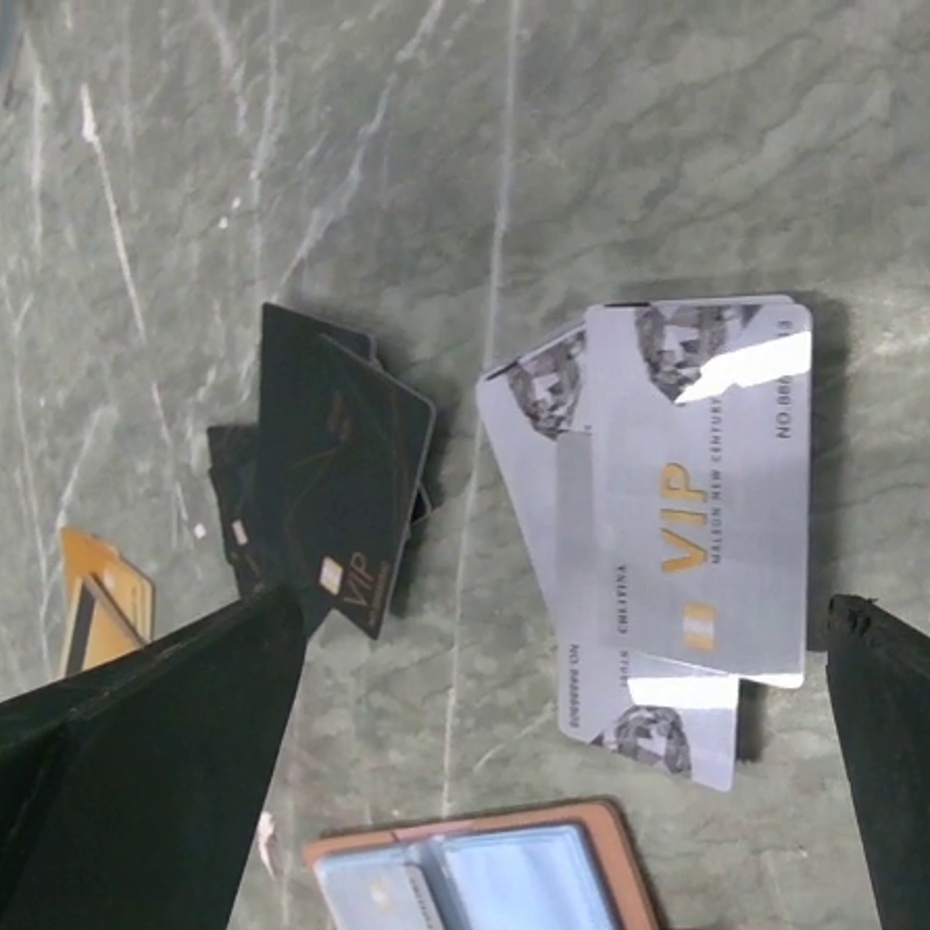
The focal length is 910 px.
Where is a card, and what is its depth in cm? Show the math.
Pixel: (703, 401)
Endpoints: (698, 305), (698, 666)
Span in pixels = 666 - 305 = 361 px
Physical span ≈ 8.5 cm
Depth = focal length · physical span / span in pixels = 910 · 8.5 / 361 = 21.4 cm
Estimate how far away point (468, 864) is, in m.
0.290
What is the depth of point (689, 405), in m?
0.207
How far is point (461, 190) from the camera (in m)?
0.247
